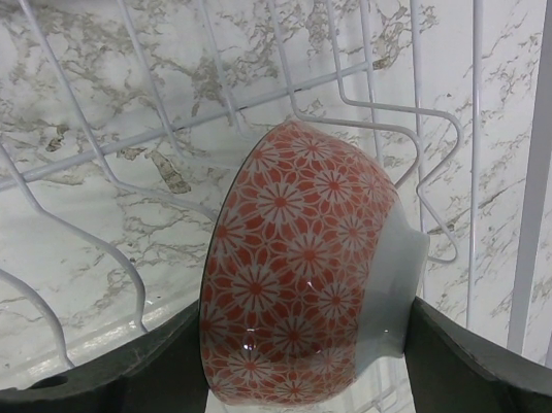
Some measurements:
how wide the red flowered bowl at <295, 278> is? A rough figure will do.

About 3 inches.

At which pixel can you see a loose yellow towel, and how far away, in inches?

This image doesn't seem to have a loose yellow towel in it.

